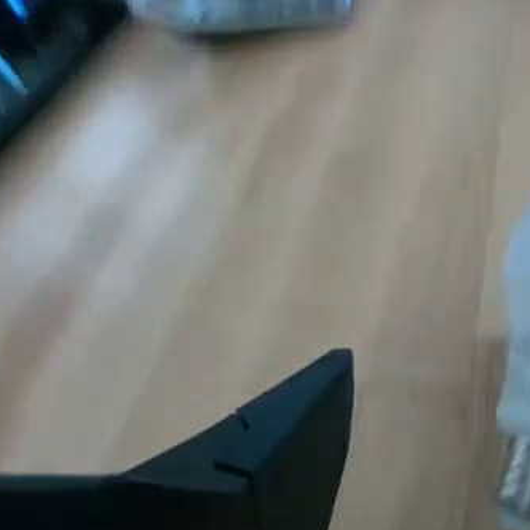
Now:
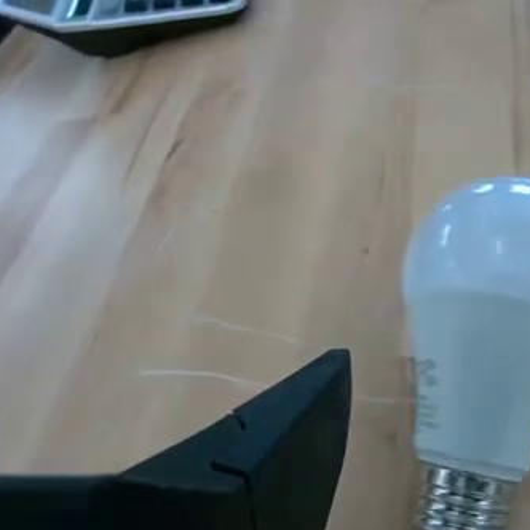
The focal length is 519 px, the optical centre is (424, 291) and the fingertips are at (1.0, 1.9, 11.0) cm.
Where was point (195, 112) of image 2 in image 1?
[292, 105]
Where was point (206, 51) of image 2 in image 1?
[306, 50]
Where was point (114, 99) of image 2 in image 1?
[218, 91]
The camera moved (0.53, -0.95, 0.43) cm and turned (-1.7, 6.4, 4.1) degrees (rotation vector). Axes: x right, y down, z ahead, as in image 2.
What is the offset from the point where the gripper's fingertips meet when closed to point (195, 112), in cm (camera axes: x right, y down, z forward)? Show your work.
Match in image 1: (292, 105)
Lens distortion: small
Without the rotation = (292, 105) rotated by (1.7, -6.4, -4.1) degrees = (212, 93)
Shift in y = 93 − 112 = -19 px
Pixels from centre = 93 − 291 = -198 px
Depth = (focal length × move down − pixels from centre × move ahead) ÷ shift = (519 × (-0.95) − (-198) × 0.43) ÷ (-19) = (-493.05 − (-85.14)) ÷ (-19) = -407.91 ÷ (-19) = 21.5 cm
Right of the camera = (x − centre x) × depth ÷ focal length = (195 − 424) × 21.5 ÷ 519 = -9.5 cm
Down from the camera = (y − centre y) × depth ÷ focal length = (112 − 291) × 21.5 ÷ 519 = -7.4 cm
Offset = (right, down, depth) − fingertips = (-9.5, -7.4, 21.5) − (1.0, 1.9, 11.0) = (-10.5, -9.3, 10.5) cm
Between the fingers? no
